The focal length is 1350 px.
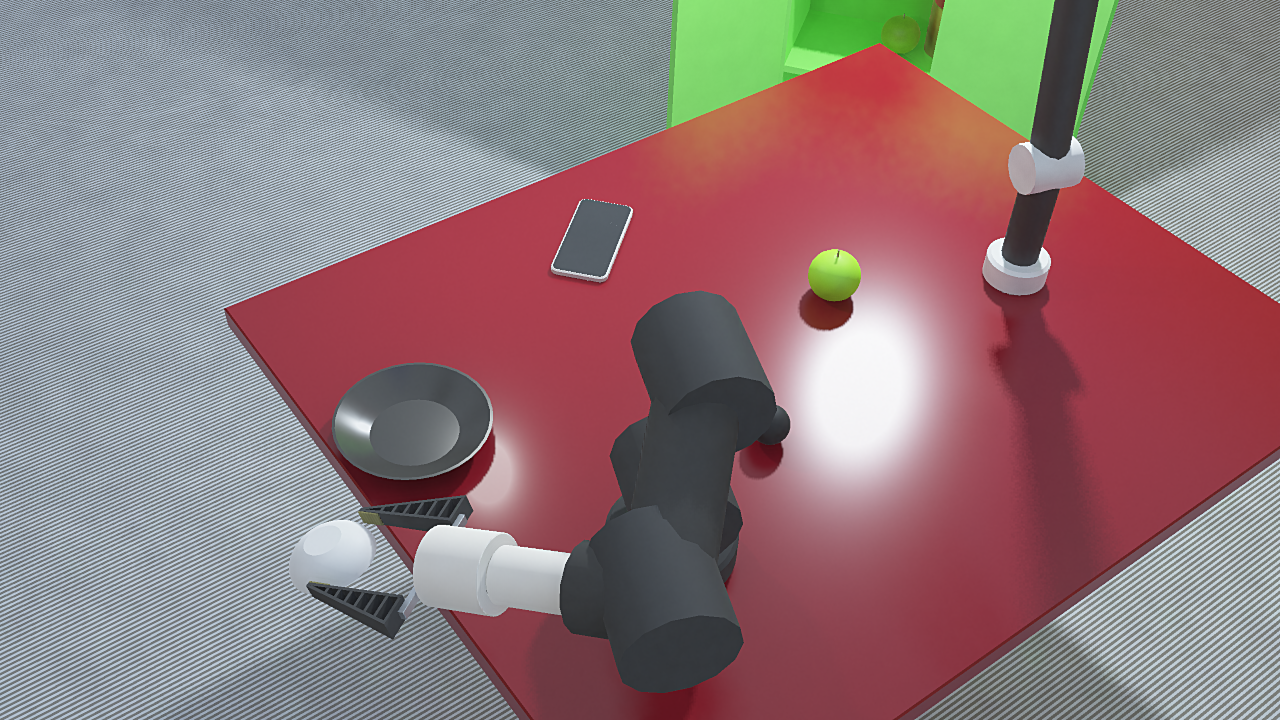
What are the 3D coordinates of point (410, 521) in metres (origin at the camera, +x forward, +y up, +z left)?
(1.187, -0.142, 0.201)

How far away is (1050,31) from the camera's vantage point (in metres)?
1.406

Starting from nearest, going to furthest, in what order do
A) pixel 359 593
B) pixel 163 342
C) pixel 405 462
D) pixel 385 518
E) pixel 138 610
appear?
pixel 359 593, pixel 385 518, pixel 405 462, pixel 138 610, pixel 163 342

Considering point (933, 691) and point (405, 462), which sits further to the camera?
point (405, 462)

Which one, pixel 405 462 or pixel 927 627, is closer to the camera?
pixel 927 627

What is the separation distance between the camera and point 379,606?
3.623 feet

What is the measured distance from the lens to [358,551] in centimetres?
117.4

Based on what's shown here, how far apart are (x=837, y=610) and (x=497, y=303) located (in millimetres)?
543

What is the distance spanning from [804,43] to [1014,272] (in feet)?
4.072

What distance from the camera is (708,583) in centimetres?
100.7

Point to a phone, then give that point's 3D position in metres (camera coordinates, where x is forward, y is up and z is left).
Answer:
(592, 240), at (1.629, 0.144, 0.057)

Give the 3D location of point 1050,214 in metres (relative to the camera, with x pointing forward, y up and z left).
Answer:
(1.531, 0.165, -0.464)

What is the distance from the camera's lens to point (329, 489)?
2.152 metres

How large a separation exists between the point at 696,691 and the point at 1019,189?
68.2 cm

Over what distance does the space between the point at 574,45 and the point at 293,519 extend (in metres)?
1.444

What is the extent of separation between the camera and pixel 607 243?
162.6 cm

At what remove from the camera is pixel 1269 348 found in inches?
60.69

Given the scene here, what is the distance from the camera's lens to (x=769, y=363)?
150.0 cm
